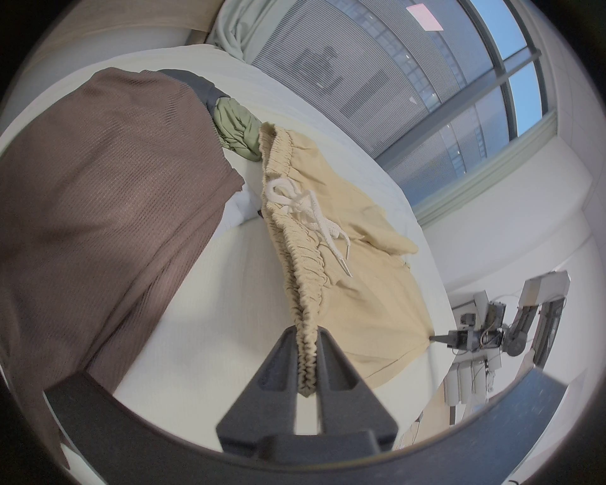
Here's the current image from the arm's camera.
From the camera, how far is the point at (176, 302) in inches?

4.2 inches

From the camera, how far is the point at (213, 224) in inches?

5.5 inches

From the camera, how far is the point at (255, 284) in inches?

6.3 inches

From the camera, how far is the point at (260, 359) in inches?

4.9 inches

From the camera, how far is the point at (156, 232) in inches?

3.8 inches

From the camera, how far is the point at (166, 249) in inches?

3.9 inches

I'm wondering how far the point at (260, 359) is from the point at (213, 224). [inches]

5.1 inches

